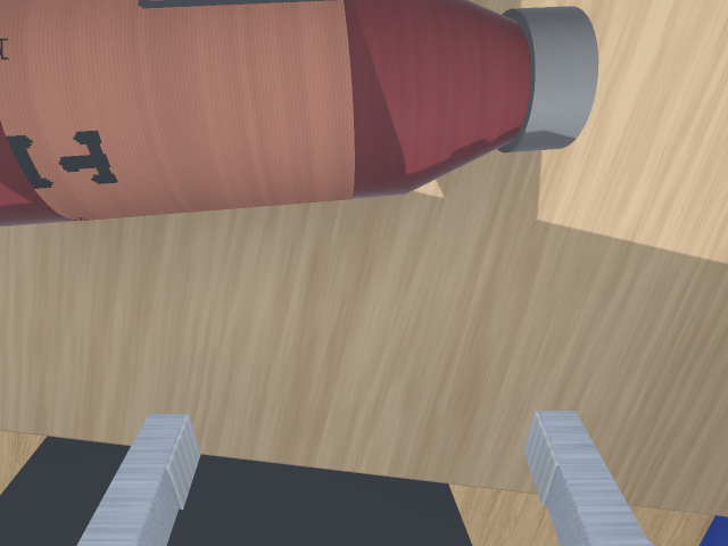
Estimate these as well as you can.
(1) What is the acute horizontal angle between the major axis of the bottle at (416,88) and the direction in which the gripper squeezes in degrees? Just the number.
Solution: 3
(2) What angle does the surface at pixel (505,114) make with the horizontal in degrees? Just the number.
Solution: 32
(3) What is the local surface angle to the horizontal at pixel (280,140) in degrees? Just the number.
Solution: 22
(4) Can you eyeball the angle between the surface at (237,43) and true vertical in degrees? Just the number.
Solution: 69
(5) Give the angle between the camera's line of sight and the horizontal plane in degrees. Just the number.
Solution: 71
